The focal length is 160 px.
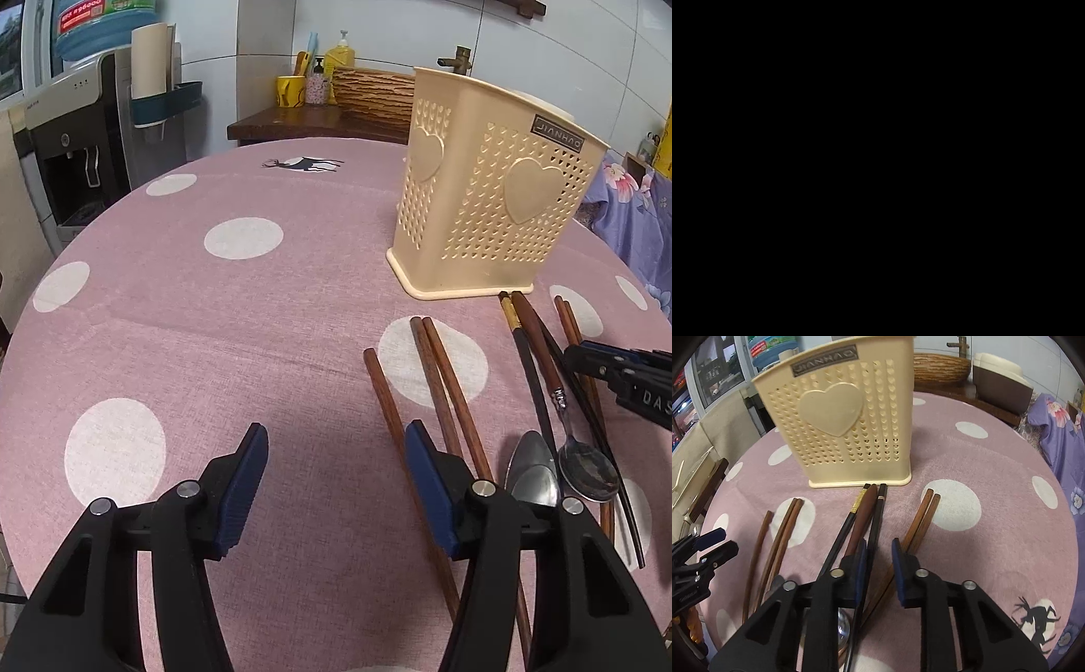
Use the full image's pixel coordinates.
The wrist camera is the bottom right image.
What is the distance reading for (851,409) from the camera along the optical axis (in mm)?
110

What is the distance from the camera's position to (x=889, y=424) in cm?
12.3

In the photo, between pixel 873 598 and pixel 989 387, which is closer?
pixel 873 598

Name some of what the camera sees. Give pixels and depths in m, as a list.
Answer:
- black chopstick [878,517]: 0.153 m

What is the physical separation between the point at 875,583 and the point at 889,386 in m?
0.16

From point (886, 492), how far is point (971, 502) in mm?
97

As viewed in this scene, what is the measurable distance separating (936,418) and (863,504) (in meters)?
0.25

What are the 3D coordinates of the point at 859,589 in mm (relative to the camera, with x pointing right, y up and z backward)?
(-10, -45, -72)

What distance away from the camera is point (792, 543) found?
15.0cm

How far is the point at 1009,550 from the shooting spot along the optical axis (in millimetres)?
116

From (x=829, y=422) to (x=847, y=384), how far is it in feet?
0.13

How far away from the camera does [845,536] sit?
0.489ft

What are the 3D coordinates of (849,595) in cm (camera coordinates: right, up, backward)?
(-1.5, -4.5, -6.7)

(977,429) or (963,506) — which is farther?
(977,429)

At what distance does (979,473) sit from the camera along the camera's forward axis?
180mm

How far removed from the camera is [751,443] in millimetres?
703

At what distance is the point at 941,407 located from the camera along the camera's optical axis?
1.052ft

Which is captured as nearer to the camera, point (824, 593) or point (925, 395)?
point (824, 593)
